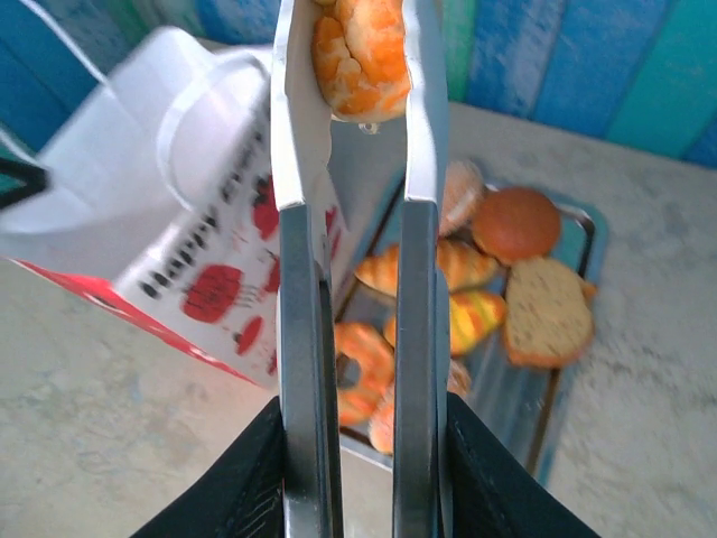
What's the depth of the roll at [359, 50] in this frame (cm)? Number only.
12.1
Give me the range from the camera to the spot at pixel [658, 144]. [cm] Number only.
54.0
Say how much deeper the spot at pixel [636, 286] sits than the spot at pixel [464, 479]. [cm] Number only.
39.8
Less than 30 centimeters from the camera: is that where the spot at pixel [650, 359] is? (yes/no)
no
How far from the camera would you say the spot at pixel [365, 410] is (cm)? Number only.
42.6
How far is the spot at pixel [636, 286] from the roll at [359, 50] (cm)? Number only.
46.6
Depth to the spot at pixel [17, 376], please. [cm] Number only.
52.0
